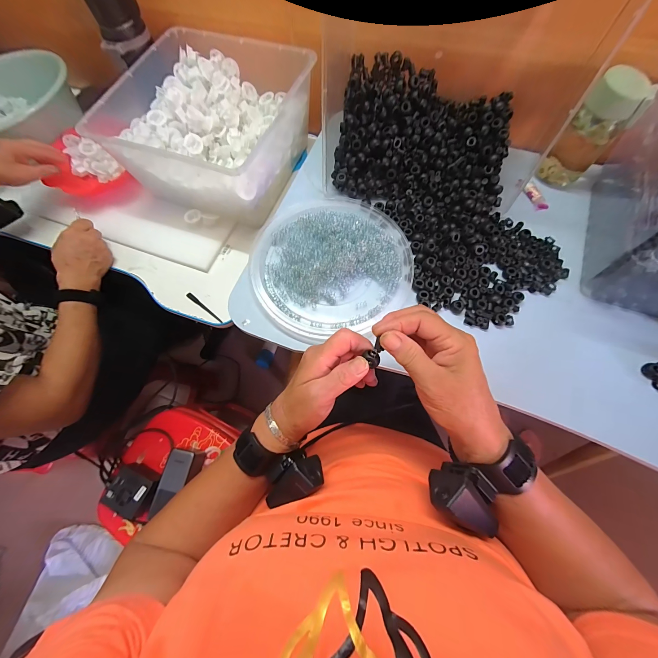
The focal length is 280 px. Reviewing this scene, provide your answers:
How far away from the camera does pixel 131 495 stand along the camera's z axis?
21.34 inches

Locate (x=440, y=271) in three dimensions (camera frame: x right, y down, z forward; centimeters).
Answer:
(16.5, -8.5, 41.0)

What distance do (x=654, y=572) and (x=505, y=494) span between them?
1378 millimetres

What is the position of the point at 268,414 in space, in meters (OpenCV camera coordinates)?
(-0.064, 0.089, 0.289)

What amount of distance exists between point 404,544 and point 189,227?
0.585 metres

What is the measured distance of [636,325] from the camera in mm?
382

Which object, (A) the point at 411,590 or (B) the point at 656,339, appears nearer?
(A) the point at 411,590

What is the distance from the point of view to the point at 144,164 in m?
0.474

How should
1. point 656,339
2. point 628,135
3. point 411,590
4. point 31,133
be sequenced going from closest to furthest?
point 411,590
point 656,339
point 628,135
point 31,133

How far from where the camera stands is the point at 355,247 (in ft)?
1.339

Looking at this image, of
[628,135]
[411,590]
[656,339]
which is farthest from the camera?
[628,135]

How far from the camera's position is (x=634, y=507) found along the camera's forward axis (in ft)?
3.310

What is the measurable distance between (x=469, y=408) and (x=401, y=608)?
0.136 meters

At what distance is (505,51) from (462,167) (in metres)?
0.160

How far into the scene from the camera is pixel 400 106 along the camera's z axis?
430 millimetres

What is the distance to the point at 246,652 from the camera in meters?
0.147

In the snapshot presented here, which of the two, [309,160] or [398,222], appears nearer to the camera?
[398,222]

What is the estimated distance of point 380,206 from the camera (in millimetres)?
455

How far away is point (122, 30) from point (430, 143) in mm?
573

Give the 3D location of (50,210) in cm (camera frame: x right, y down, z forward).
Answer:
(-60.8, -25.9, 60.5)

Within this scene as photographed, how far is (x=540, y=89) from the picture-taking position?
0.426m

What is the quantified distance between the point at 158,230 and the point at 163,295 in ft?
0.465

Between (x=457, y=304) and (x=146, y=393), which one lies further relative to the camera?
(x=146, y=393)
